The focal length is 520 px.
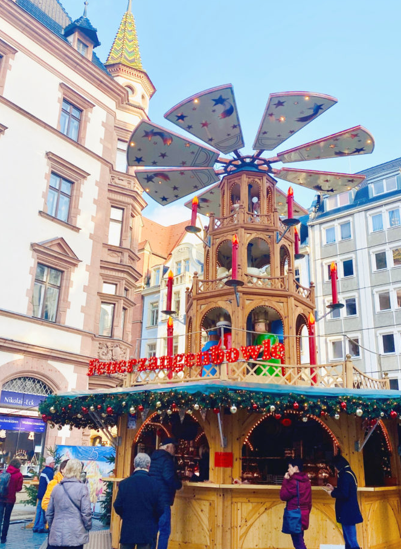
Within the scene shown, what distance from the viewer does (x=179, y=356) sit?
12391mm

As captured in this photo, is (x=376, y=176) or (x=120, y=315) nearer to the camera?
(x=120, y=315)

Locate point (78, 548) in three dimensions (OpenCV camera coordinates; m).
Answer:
(-1.72, 3.86, 7.43)

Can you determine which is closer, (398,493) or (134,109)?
(398,493)

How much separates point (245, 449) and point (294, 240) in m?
6.52

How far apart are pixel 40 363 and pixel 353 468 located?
14.2m

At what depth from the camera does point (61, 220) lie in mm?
23645

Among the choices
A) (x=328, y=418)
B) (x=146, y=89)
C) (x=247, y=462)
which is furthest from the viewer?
(x=146, y=89)

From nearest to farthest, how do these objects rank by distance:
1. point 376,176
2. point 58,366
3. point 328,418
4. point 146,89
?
point 328,418 < point 58,366 < point 146,89 < point 376,176

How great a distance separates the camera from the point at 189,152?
1539 cm

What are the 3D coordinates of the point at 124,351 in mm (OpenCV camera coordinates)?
(-3710, 3785, 25671)

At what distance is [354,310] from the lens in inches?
1497

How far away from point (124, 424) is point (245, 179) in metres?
7.98

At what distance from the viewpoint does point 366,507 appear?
11222 millimetres

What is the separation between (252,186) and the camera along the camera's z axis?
16597 millimetres

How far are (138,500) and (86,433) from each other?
1664cm

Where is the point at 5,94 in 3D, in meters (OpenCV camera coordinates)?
(-8.35, -7.70, 22.43)

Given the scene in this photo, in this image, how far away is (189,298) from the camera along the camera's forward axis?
15951 mm

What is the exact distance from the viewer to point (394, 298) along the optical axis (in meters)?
35.9

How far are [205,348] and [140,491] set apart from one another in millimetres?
6897

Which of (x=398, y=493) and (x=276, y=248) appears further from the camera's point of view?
(x=276, y=248)

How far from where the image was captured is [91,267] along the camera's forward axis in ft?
81.6

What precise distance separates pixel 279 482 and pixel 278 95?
31.8ft
